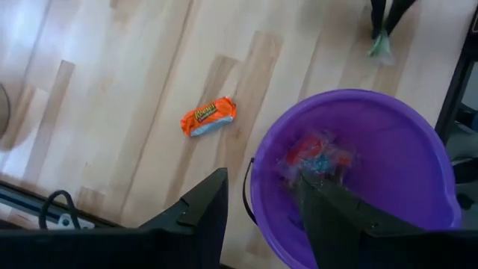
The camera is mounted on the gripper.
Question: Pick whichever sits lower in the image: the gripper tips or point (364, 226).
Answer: point (364, 226)

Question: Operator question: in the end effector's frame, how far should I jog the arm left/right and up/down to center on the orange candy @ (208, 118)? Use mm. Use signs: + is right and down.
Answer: (-56, 34)

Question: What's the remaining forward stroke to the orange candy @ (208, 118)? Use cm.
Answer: 22.2

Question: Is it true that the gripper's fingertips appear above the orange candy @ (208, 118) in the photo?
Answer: no

